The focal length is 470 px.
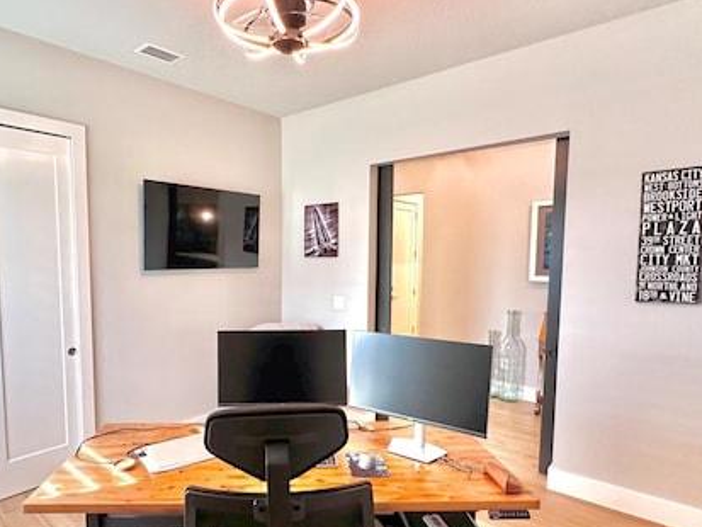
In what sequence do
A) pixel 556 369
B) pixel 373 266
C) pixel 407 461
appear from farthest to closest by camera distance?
1. pixel 373 266
2. pixel 556 369
3. pixel 407 461

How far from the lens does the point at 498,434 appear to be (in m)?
4.06

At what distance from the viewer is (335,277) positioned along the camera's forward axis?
4.21 metres

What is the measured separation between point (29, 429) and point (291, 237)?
2.67 metres

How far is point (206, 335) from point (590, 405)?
9.21 ft

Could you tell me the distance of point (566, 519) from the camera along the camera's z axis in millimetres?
2760

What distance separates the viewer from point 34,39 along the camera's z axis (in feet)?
8.81

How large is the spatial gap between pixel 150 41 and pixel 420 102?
1.94 meters

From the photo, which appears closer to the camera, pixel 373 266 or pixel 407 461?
pixel 407 461

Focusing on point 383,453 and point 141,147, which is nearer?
point 383,453

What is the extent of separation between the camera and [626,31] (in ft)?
9.55

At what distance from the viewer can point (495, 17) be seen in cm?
281

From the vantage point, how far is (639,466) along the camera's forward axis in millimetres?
2848

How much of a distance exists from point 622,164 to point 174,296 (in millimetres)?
3101

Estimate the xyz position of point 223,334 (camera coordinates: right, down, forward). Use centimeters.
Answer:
(-52, 29, 182)

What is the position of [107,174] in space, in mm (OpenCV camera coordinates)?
(-1719, -625, 3115)

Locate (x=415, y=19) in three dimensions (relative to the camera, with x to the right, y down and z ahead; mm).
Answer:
(328, -1340, 2767)

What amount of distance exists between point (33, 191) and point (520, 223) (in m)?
4.50

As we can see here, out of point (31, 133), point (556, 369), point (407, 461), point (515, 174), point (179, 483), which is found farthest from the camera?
point (515, 174)

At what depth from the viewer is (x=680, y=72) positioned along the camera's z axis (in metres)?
2.78

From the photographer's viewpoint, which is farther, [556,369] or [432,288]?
[432,288]

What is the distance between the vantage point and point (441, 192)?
5.68 m

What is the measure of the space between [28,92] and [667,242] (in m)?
3.75
